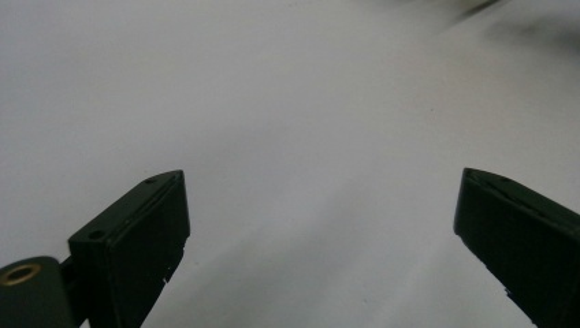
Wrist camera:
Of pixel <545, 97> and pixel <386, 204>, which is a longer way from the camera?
Pixel <545, 97>
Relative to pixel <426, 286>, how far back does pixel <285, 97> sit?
69 mm
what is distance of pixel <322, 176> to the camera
161 mm
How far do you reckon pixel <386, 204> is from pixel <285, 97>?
95 mm
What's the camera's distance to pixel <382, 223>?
147 mm
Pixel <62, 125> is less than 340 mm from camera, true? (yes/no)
Yes
